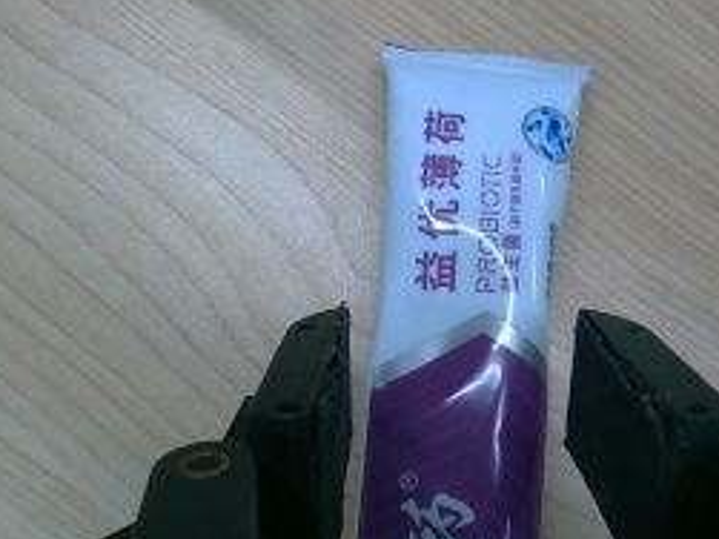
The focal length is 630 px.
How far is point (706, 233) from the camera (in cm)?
13.8
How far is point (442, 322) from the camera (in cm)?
11.9
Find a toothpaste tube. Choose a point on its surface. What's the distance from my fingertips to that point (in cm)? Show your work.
Where the fingertips would meet: pixel (457, 354), depth ≈ 11.2 cm
Toothpaste tube: pixel (482, 110), depth ≈ 12.8 cm
Forward = object depth - fingertip depth = 12.8 - 11.2 = 1.6 cm
Right of the fingertips ≈ 0.6 cm
Down from the fingertips ≈ -4.9 cm
Straight-line distance = √(forward² + right² + down²) = √(1.6² + 0.6² + (-4.9)²) = 5.2 cm
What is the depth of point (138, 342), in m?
0.134
